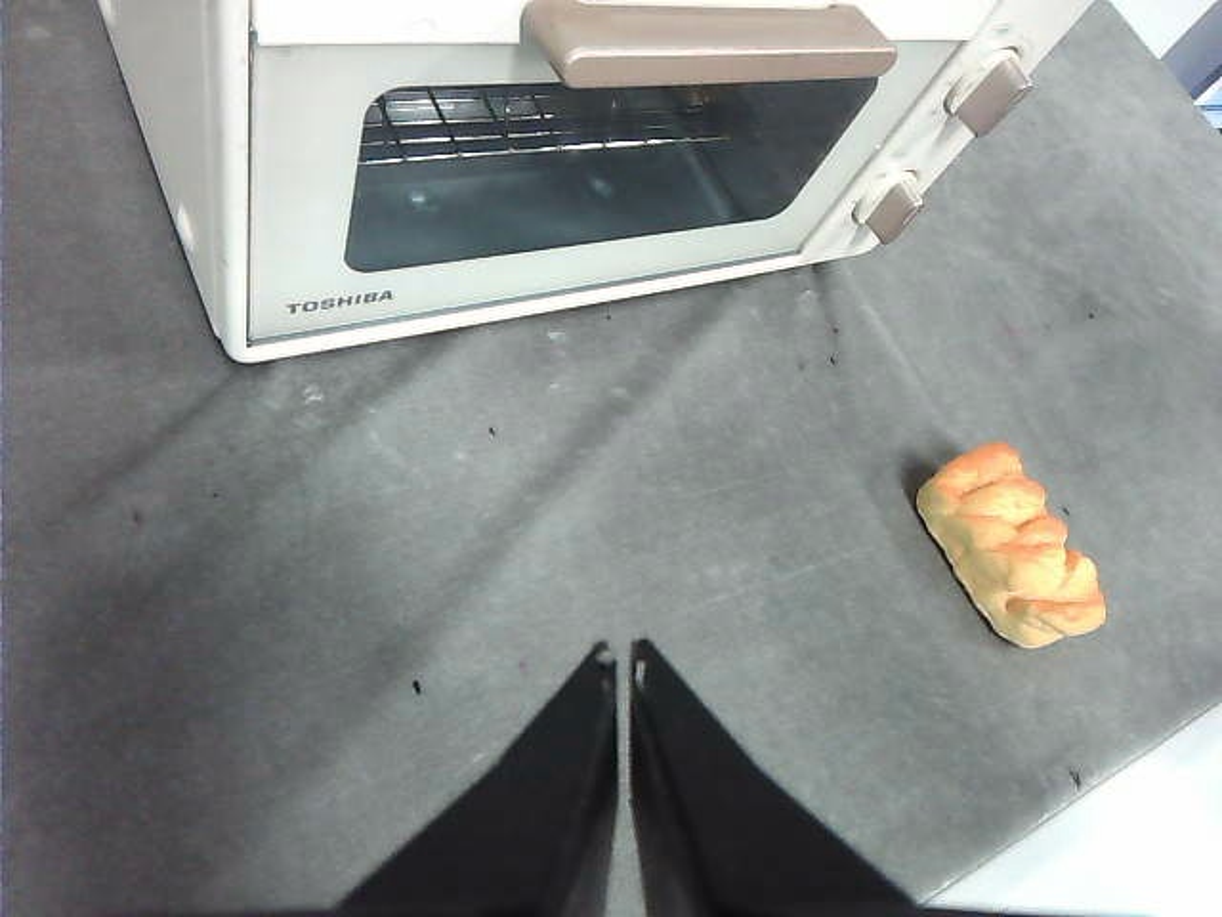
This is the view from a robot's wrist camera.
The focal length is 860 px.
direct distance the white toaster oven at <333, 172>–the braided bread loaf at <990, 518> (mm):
342
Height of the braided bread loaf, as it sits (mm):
50
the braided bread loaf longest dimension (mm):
102
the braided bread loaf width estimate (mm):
55
